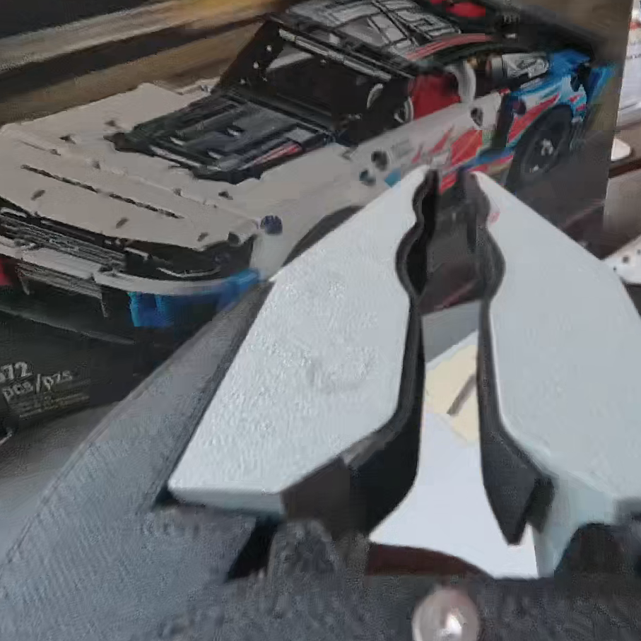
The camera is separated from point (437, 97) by 29 cm.
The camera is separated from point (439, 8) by 26 cm.
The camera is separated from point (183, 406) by 8 cm.
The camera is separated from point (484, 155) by 32 cm.
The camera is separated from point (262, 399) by 8 cm.
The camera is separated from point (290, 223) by 33 cm.
